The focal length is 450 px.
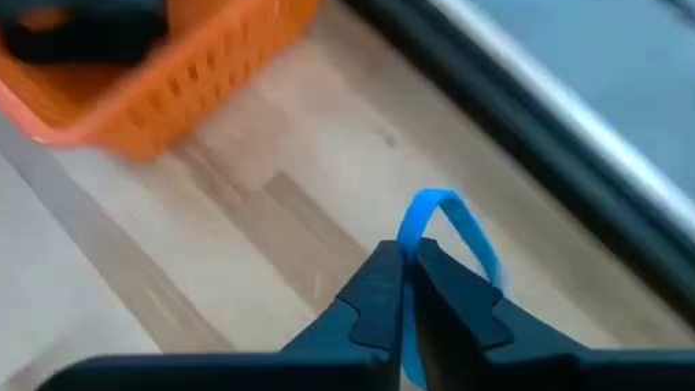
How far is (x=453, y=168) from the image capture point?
0.177 m

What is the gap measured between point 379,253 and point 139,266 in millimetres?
103

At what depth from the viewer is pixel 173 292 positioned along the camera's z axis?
0.516 ft

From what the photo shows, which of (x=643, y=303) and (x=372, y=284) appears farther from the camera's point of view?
(x=643, y=303)

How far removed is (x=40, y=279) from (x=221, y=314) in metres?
0.062

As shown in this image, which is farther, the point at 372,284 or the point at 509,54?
the point at 509,54

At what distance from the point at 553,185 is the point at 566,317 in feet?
0.165

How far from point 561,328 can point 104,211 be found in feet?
0.564

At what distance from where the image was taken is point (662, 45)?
877 millimetres

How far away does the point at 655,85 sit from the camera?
84.6 cm

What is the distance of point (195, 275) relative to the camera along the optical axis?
6.28 inches

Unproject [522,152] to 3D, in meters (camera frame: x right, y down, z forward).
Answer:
(0.069, -0.017, 0.172)

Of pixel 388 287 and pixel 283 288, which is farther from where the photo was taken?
pixel 283 288

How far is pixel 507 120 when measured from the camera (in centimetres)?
16.9

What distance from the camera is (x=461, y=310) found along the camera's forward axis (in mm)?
69

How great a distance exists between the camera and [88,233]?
0.161 metres

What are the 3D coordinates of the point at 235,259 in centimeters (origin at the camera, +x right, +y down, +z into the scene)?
(-4.0, 2.3, 16.2)

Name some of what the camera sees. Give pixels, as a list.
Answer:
- blue rubber band [444,227]
